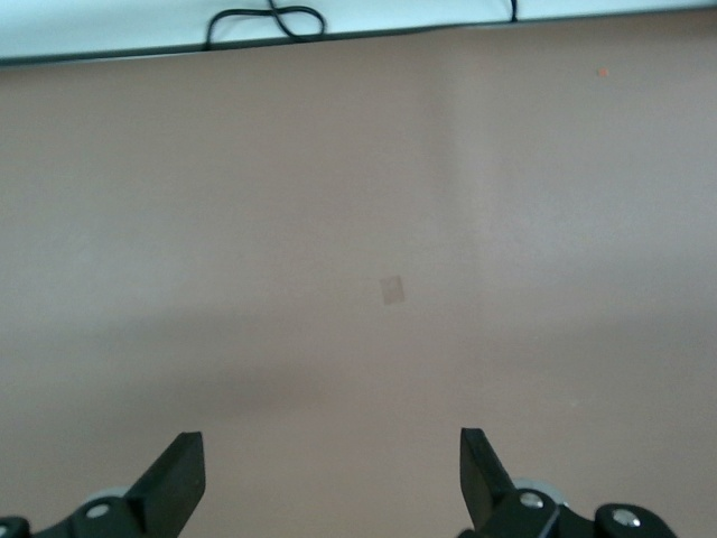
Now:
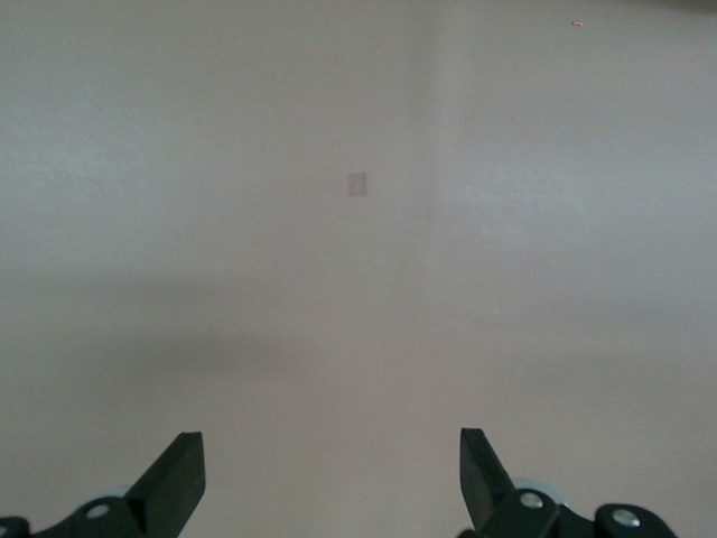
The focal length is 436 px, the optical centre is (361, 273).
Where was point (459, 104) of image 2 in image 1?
[490, 184]
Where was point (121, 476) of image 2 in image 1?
out of view
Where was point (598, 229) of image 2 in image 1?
[672, 291]
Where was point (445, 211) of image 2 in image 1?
[495, 303]
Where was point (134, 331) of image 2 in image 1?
hidden
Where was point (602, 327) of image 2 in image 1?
[701, 402]
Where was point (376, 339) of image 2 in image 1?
[443, 459]
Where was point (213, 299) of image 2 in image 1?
[253, 447]
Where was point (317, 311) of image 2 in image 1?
[371, 439]
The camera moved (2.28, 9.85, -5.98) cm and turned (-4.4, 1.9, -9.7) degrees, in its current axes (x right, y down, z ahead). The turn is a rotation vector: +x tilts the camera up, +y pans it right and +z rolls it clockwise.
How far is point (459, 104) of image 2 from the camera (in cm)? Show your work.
Match in image 1: (490, 184)
Lens distortion: small
Corrected for the turn = (490, 184) rotated by (4.4, -1.9, 9.7) degrees = (493, 172)
Parallax in y = 172 − 104 = 68 px
Pixels from centre = 172 − 273 = -101 px
Depth = (focal length × move down − pixels from centre × move ahead) / parallax = (436 × 9.85 − (-101) × (-5.98)) / 68 = (4294.6 − 603.98) / 68 = 3690.62 / 68 = 54.3 cm
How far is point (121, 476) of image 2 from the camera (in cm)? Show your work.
Match in image 1: out of view, so can't triangulate
Depth ≈ 57.2 cm
